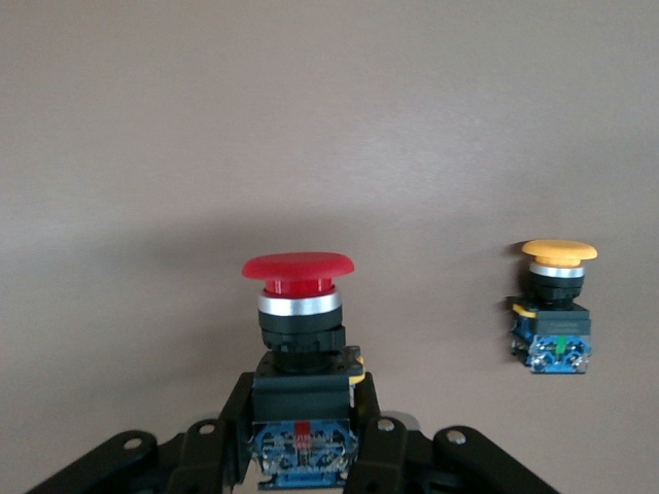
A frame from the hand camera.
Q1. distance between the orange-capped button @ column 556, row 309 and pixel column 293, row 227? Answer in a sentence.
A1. It comes to 16.2 centimeters.

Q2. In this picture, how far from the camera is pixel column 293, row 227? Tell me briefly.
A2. 24.8 centimeters, roughly.

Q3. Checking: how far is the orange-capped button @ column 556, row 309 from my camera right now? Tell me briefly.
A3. 23.0 centimeters, roughly.

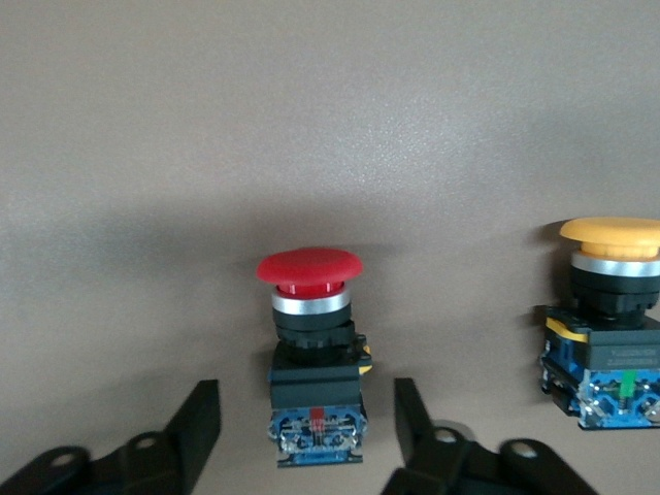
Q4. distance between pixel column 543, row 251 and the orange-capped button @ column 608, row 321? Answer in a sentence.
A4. It comes to 3.5 centimeters.

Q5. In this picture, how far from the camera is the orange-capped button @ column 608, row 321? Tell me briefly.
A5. 14.5 centimeters, roughly.

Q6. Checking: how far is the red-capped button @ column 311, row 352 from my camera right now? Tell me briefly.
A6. 14.2 centimeters, roughly.

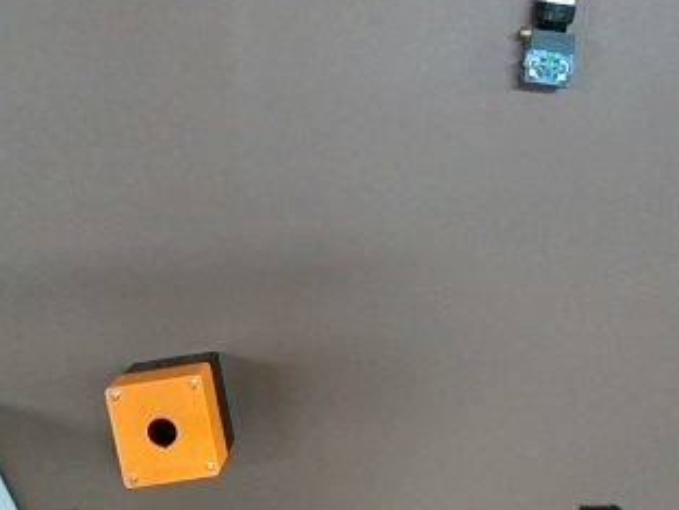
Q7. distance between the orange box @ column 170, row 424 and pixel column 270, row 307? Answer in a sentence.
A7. It comes to 11.4 centimeters.

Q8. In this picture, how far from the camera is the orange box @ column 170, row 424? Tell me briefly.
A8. 63.5 centimeters, roughly.

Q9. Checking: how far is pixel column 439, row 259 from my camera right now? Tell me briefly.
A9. 64.9 centimeters, roughly.

